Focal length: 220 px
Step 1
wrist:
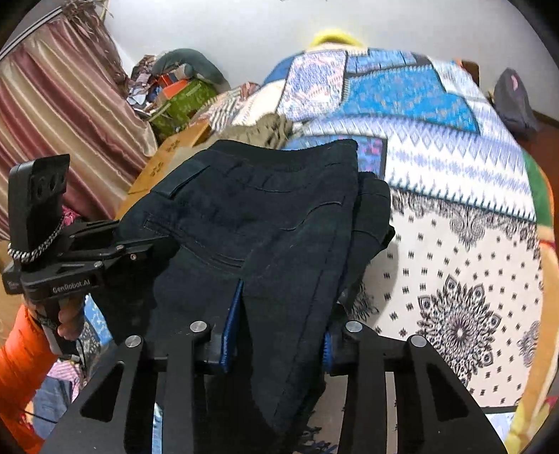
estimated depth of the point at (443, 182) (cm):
20
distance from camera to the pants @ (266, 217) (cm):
16
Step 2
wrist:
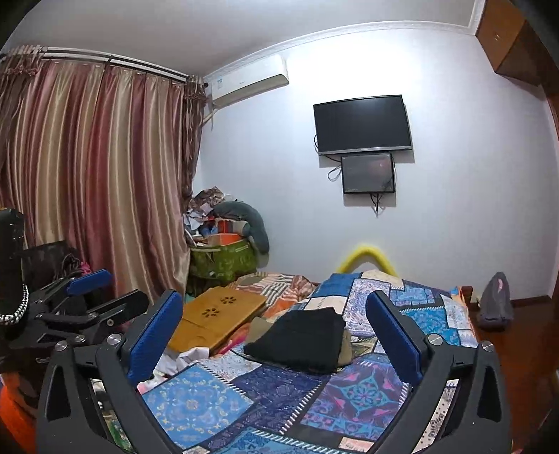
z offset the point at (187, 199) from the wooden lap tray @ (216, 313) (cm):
124
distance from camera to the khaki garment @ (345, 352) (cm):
51
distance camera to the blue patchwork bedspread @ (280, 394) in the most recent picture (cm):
38
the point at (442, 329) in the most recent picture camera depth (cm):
48
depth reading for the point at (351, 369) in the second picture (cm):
42
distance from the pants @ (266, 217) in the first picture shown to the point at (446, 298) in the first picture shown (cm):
18
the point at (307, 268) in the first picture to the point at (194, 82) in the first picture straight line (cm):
181
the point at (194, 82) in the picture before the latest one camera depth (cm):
134
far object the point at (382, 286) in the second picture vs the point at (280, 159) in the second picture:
point at (280, 159) in the second picture
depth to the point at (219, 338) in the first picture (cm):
7
